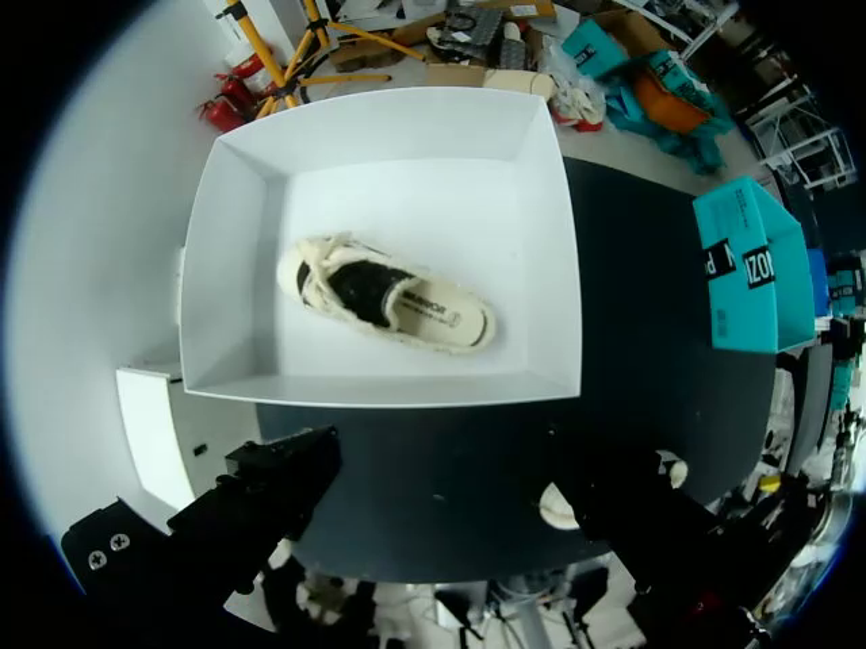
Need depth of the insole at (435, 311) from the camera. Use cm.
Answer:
31.3 centimetres
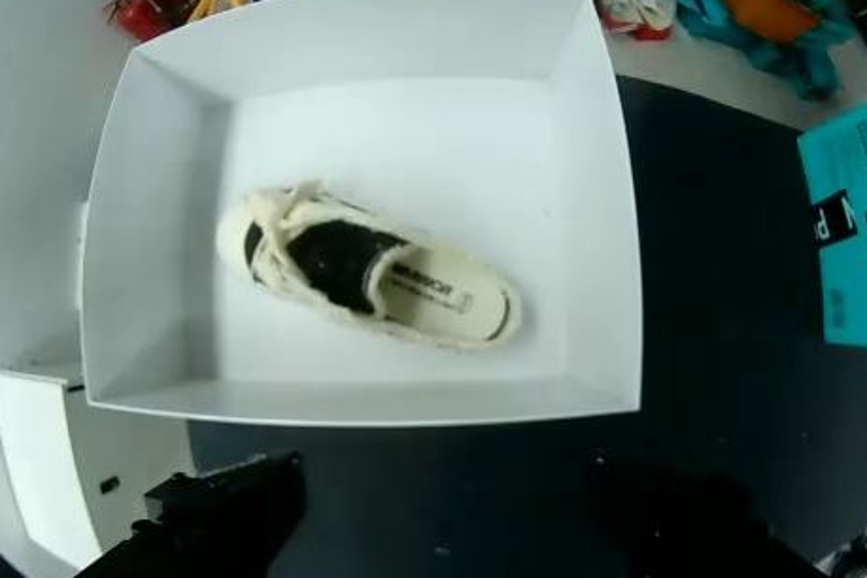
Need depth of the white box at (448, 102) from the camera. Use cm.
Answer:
33.9 centimetres
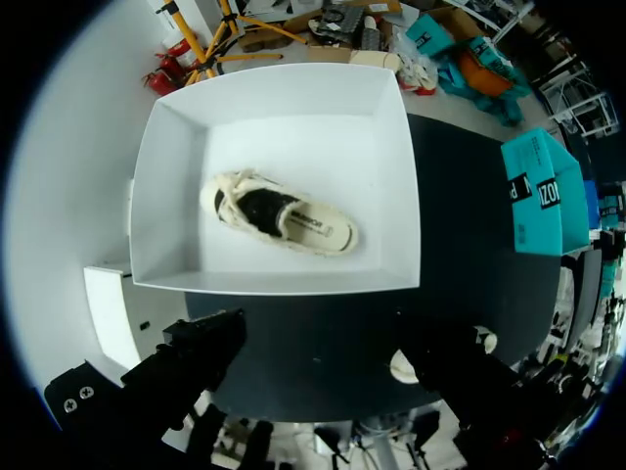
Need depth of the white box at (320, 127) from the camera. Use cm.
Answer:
33.9 centimetres
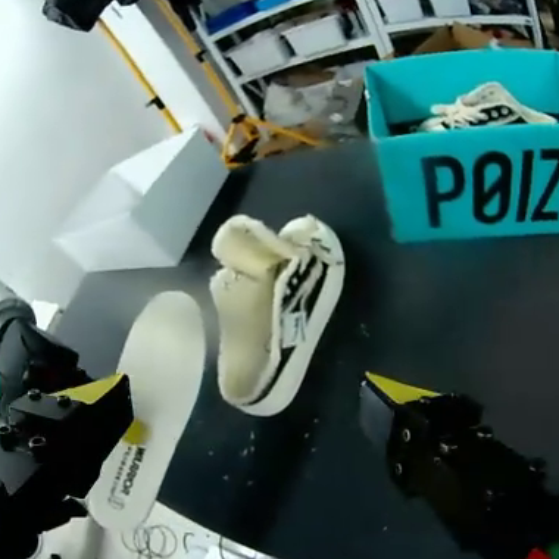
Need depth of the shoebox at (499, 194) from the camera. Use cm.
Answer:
25.1 centimetres
